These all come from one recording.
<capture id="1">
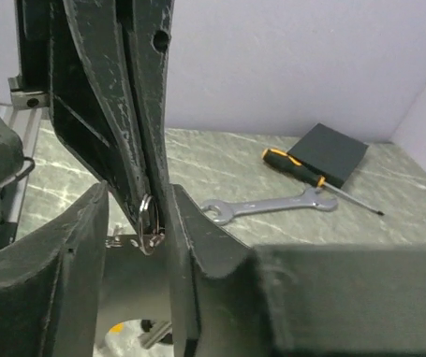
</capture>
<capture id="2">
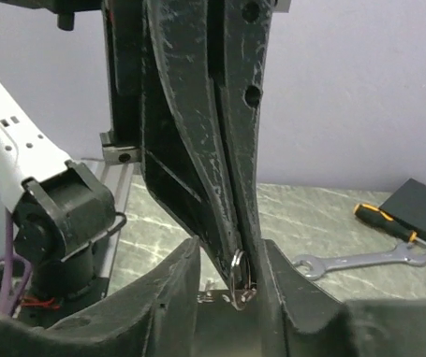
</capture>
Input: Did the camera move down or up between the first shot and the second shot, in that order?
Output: up
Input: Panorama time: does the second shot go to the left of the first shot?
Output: yes
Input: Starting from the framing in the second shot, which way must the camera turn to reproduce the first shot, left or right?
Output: right
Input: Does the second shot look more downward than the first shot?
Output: no
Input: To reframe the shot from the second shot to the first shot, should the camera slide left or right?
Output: right
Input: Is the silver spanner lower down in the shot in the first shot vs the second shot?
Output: no
